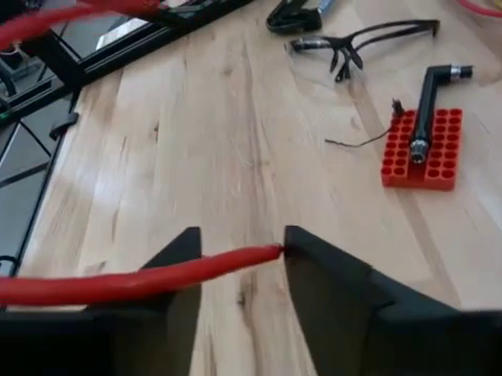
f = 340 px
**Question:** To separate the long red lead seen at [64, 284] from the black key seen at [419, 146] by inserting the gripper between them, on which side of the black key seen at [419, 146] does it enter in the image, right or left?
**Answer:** left

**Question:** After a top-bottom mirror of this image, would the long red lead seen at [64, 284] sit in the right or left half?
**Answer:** left

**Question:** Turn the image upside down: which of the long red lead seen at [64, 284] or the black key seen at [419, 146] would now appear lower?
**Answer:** the black key

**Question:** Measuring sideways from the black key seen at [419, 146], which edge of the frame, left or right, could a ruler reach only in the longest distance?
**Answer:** left

